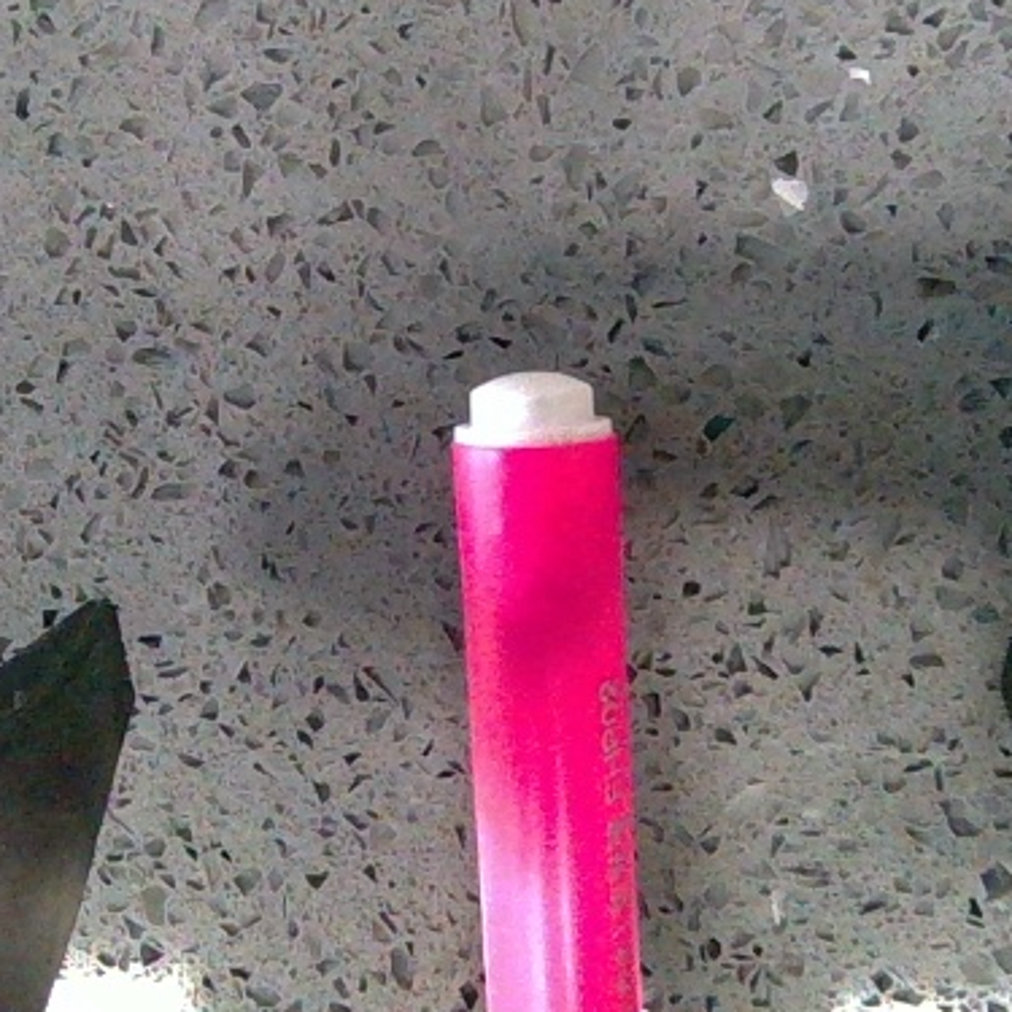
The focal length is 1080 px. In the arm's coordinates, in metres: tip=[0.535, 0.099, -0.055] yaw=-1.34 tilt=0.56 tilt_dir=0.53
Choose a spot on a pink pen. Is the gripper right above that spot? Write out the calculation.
Pink pen: pixel (549, 708)
Where the gripper would land: (544, 637)
Offset right in the image: about 0.001 m
Offset up in the image: about -0.006 m
Image right, in the arm's axes = (cos(yaw), sin(yaw)) = (cos(-1.34), sin(-1.34)) = (0.229, -0.973)
Image up, in the arm's axes = (-sin(yaw), cos(yaw)) = (0.973, 0.229)
Move = offset right * image right + offset up * image up = 0.001 * (0.229, -0.973) + (-0.006) * (0.973, 0.229) = (-0.006, -0.002) m
Target = tip + move = (0.535, 0.099) + (-0.006, -0.002) = (0.529, 0.097) m
Length of the move = sqrt((-0.006)^2 + (-0.002)^2) = 0.006 m
Lined up (within 0.02 m)? 0.006 < 0.02, so yes
